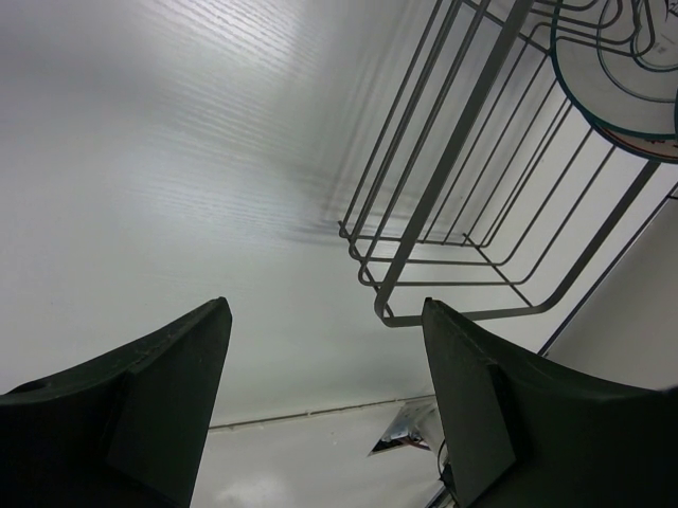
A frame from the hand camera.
L/R of the teal-rimmed plate near (625, 74) w.r.t. gripper: right
L/R of the rack near (445, 170) w.r.t. gripper: right
the rack near (445, 170) distance from viewpoint: 23.3 cm
the teal-rimmed plate near (625, 74) forward offset from the jaw tips along the gripper's axis: 23.1 cm
